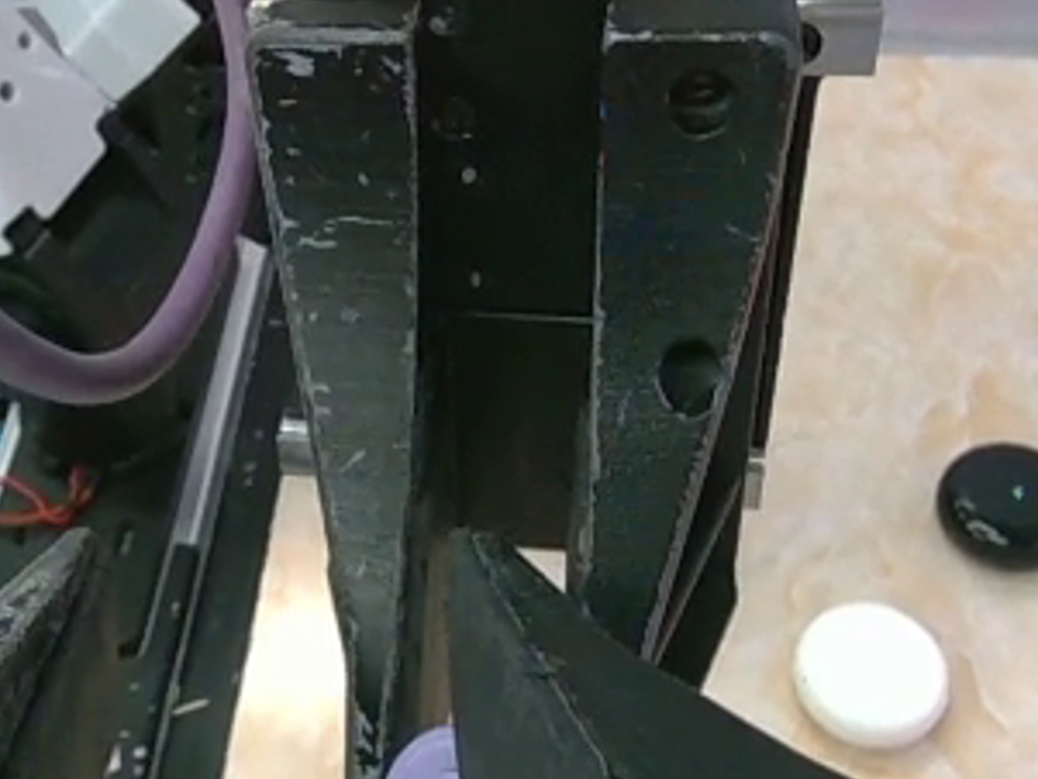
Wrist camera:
the white disc grip opening (centimeters) ... 5
